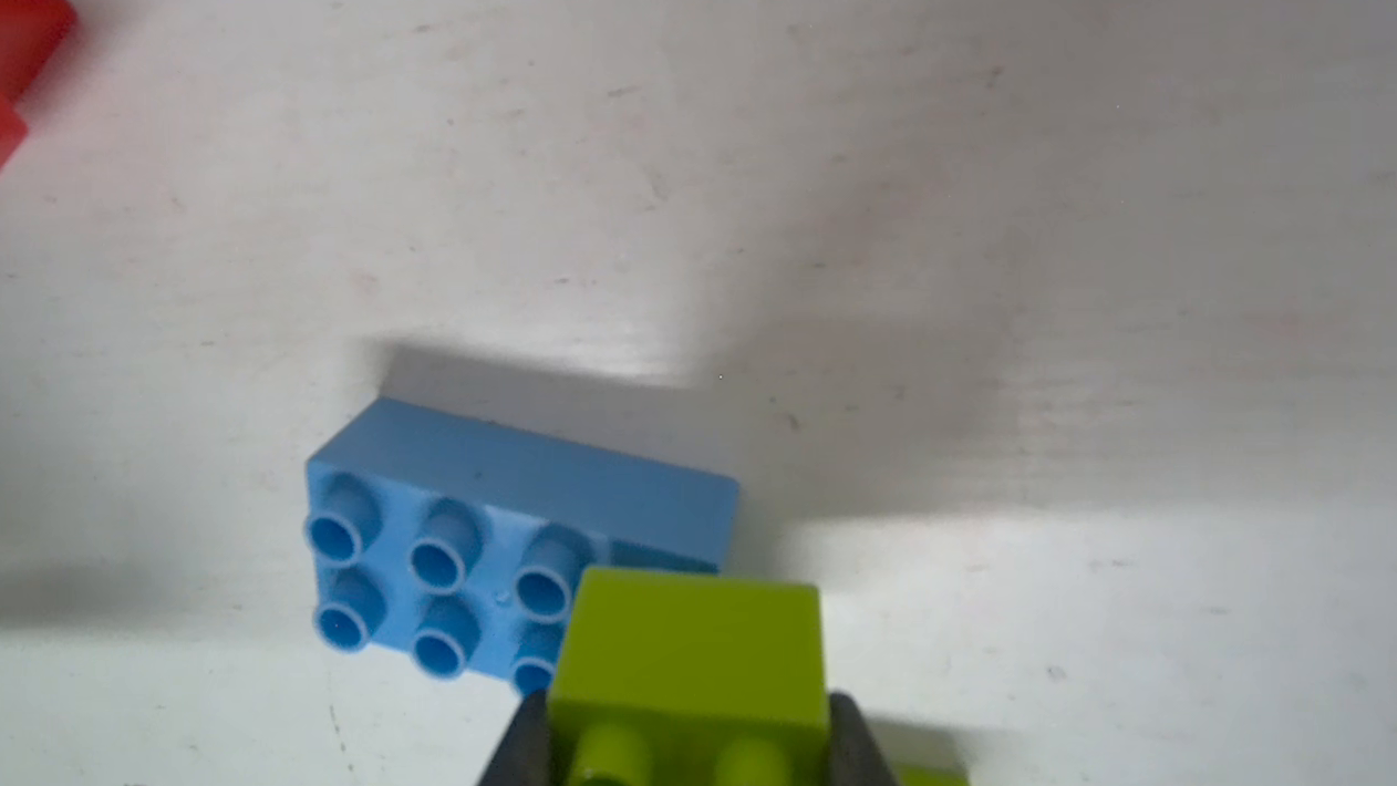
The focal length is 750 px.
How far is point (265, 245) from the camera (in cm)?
11.1
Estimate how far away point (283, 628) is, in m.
0.145
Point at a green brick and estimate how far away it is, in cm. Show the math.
Location: (689, 684)
Opposite edges: (553, 732), (821, 758)
Size in the image = sqrt((821 - 553)^2 + (758 - 732)^2) = 269 px
True size: about 2.9 cm
Depth = focal length * true size / size in the image = 750 * 2.9 / 269 = 8.1 cm
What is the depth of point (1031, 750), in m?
0.126
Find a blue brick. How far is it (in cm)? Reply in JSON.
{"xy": [459, 514], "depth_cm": 10.4}
